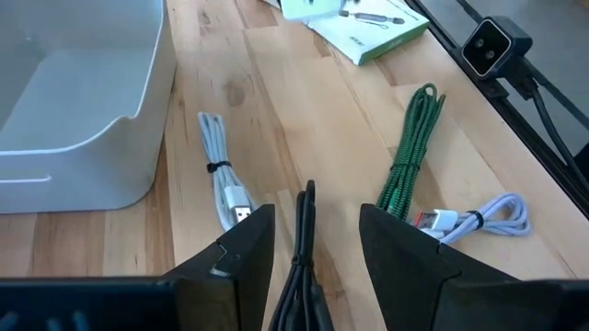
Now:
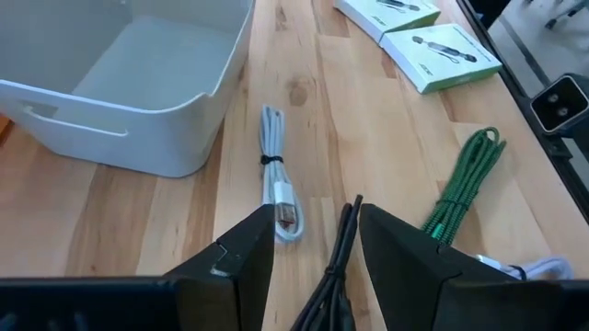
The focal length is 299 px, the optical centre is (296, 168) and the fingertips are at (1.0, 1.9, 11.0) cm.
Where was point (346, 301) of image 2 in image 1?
[317, 287]
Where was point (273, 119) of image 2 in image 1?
[212, 125]
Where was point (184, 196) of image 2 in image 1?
[137, 224]
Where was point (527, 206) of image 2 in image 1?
[476, 150]
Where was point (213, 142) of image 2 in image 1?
[156, 163]
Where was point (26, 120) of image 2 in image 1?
out of view
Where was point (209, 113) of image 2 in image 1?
[137, 135]
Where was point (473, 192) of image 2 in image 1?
[422, 150]
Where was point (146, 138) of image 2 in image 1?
[73, 176]
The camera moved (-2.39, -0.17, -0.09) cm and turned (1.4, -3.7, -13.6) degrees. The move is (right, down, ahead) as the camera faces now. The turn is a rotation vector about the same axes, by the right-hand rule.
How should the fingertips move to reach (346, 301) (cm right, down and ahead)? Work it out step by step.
Match in image 1: (317, 287)
Lens distortion: small
With the camera's turn undone = (317, 287) rotated by (-1.4, 3.7, 13.6) degrees = (307, 300)
Shift in x = 307 - 346 = -39 px
Pixels from centre = 307 - 296 = 11 px
Depth = (focal length * move right - pixels from centre * move ahead) / shift = (299 * (-2.39) - 11 * (-0.09)) / (-39) = (-714.61 - (-0.99)) / (-39) = -713.62 / (-39) = 18.3 cm
Right of the camera = (x - centre x) * depth / focal length = (346 - 296) * 18.3 / 299 = 3.1 cm
Down from the camera = (y - centre y) * depth / focal length = (301 - 168) * 18.3 / 299 = 8.1 cm
From the fingertips = (right, down, depth) - fingertips = (3.1, 8.1, 18.3) - (1.0, 1.9, 11.0) = (2.1, 6.2, 7.3) cm
Would closing now pinch that exact spot? no
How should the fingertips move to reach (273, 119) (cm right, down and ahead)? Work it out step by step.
Match in image 1: (212, 125)
Lens distortion: small
With the camera's turn undone = (212, 125) rotated by (-1.4, 3.7, 13.6) degrees = (244, 117)
Shift in x = 244 - 273 = -29 px
Pixels from centre = 244 - 296 = -52 px
Depth = (focal length * move right - pixels from centre * move ahead) / shift = (299 * (-2.39) - (-52) * (-0.09)) / (-29) = (-714.61 - 4.68) / (-29) = -719.29 / (-29) = 24.8 cm
Right of the camera = (x - centre x) * depth / focal length = (273 - 296) * 24.8 / 299 = -1.9 cm
Down from the camera = (y - centre y) * depth / focal length = (119 - 168) * 24.8 / 299 = -4.1 cm
From the fingertips = (right, down, depth) - fingertips = (-1.9, -4.1, 24.8) - (1.0, 1.9, 11.0) = (-2.9, -6.0, 13.8) cm
Would closing now pinch that exact spot? no
